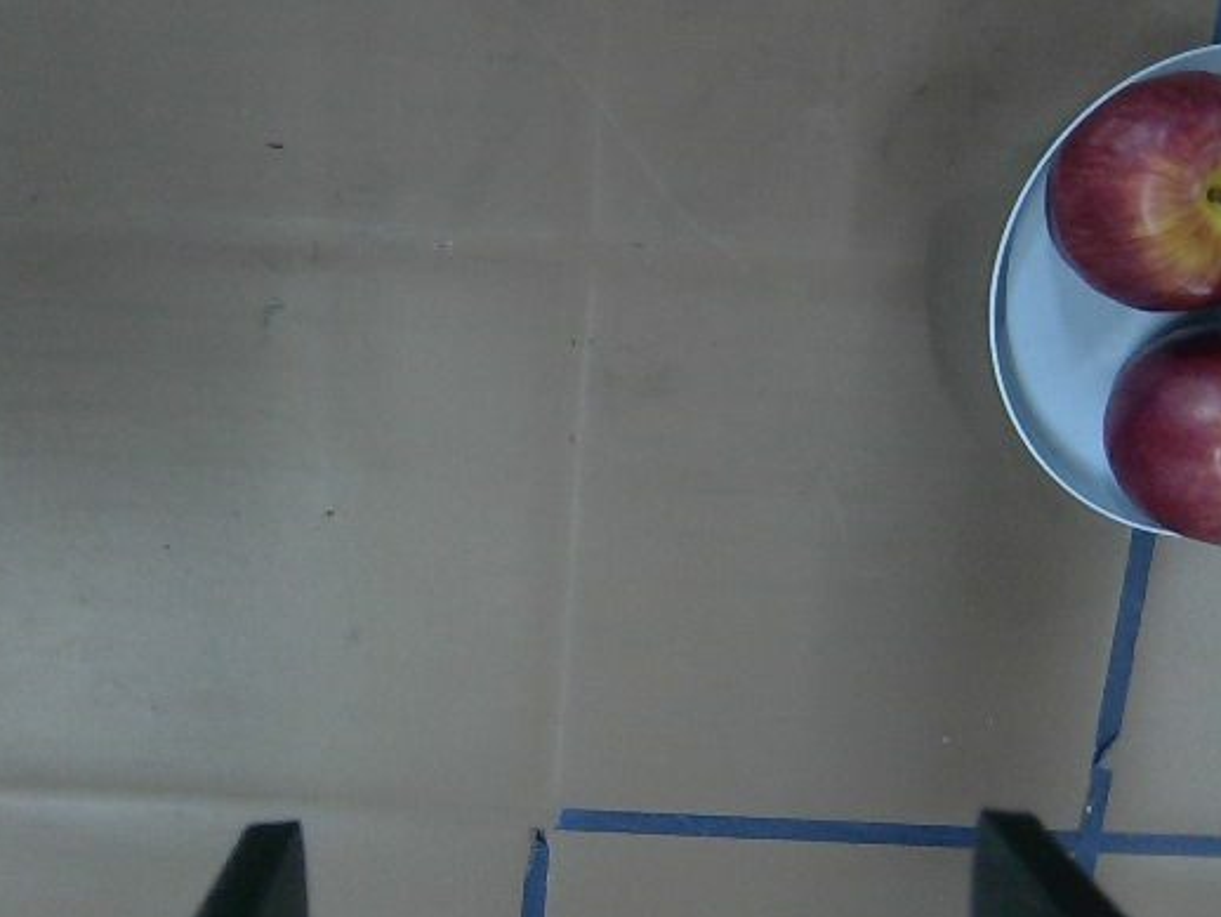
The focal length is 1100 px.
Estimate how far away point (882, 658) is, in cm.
44.8
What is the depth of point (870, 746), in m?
0.46
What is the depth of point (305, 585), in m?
0.44
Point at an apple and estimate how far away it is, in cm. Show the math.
Position in the image: (1172, 187)
Edge pixels: (1173, 74), (1173, 309)
Span in pixels = 309 - 74 = 235 px
Real span ~ 7.6 cm
Distance = focal length * real span / span in pixels = 1100 * 7.6 / 235 = 35.6 cm
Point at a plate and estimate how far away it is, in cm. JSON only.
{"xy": [1061, 340], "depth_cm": 42.0}
